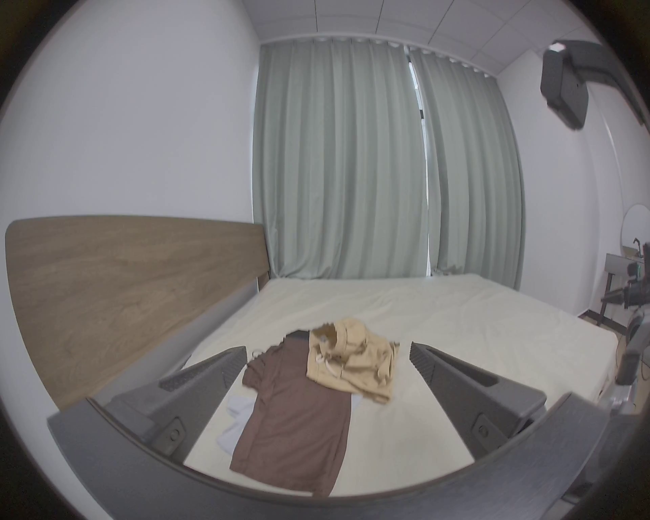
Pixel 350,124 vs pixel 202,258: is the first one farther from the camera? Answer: yes
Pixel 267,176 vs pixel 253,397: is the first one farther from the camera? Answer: yes
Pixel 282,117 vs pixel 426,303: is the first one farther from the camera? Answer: yes
